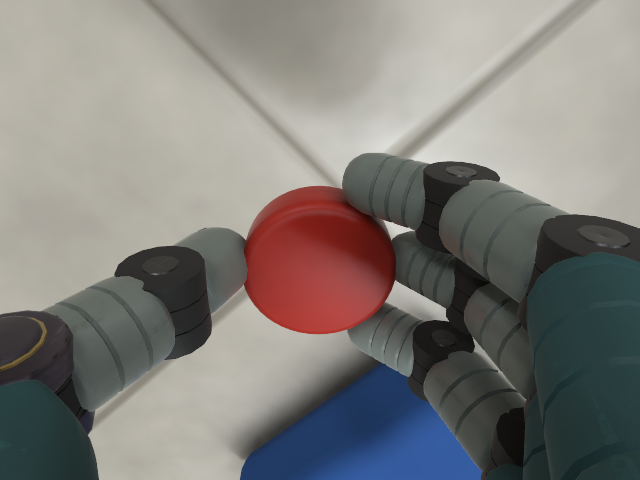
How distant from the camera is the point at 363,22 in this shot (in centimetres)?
37.2

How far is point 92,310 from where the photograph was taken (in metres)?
0.14

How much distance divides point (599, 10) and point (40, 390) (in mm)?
451

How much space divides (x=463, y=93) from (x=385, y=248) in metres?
0.27

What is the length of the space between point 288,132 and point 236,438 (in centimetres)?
43.2

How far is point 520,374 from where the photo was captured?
0.454 ft

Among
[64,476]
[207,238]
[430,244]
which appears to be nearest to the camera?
[64,476]

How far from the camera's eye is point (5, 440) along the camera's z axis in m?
0.09

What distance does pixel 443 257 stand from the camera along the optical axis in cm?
18.1

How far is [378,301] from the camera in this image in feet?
0.66

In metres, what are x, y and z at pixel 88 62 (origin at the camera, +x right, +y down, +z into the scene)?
(-0.202, -0.155, 0.391)

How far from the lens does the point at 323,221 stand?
18.1 cm

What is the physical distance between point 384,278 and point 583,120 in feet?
1.07

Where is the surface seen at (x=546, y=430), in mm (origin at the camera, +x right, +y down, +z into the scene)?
(40, 34, 79)

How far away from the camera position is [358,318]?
204 mm

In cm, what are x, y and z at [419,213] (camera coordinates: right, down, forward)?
(3.5, -0.9, 15.9)

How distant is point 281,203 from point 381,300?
0.06 m

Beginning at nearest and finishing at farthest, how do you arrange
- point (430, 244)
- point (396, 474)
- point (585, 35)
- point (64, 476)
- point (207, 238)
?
1. point (64, 476)
2. point (430, 244)
3. point (207, 238)
4. point (585, 35)
5. point (396, 474)

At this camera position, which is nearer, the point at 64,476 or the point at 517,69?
the point at 64,476

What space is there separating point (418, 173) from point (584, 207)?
1.207ft

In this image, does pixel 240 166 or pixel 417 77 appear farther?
pixel 240 166

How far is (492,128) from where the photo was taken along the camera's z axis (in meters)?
0.41

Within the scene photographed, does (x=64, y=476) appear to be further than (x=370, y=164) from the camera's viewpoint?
No
